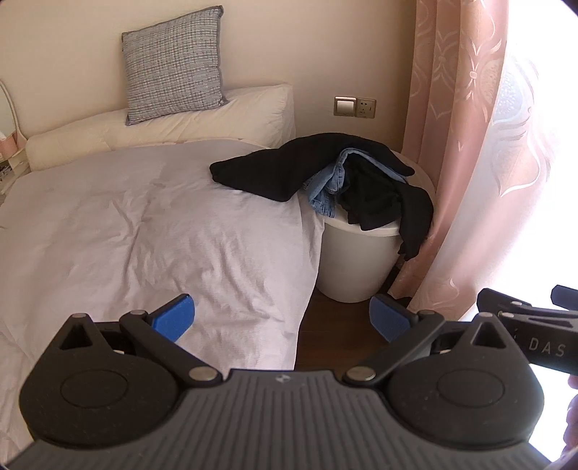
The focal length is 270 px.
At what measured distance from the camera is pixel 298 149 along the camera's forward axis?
72.9 cm

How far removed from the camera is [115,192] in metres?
0.69

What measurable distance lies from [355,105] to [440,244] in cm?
59.9

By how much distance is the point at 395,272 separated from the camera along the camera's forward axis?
3.440 ft

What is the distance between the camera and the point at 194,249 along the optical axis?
22.81 inches

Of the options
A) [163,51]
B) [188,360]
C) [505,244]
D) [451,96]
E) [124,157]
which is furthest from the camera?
[124,157]

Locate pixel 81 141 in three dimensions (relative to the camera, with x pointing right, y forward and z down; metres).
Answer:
(-0.862, 0.843, -0.380)

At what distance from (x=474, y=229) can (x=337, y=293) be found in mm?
617

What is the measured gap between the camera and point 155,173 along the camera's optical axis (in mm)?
733

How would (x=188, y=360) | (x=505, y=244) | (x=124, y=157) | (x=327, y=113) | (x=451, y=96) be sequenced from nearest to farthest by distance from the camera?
(x=188, y=360) → (x=505, y=244) → (x=451, y=96) → (x=124, y=157) → (x=327, y=113)

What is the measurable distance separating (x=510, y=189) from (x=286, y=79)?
0.81 m

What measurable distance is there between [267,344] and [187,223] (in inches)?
13.14

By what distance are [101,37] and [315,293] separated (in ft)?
4.69

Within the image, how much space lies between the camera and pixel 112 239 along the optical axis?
59.5cm

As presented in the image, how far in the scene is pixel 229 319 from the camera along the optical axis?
0.50m

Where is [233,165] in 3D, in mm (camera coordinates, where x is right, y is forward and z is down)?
(-139, 703, -181)

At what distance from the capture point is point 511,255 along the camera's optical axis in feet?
1.48

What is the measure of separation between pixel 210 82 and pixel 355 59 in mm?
515

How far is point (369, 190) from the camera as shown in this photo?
2.160ft

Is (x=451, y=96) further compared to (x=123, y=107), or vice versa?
(x=123, y=107)

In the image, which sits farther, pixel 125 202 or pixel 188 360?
pixel 125 202

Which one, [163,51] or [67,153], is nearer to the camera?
[163,51]

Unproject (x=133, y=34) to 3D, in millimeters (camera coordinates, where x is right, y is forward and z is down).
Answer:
(-543, 646, -706)
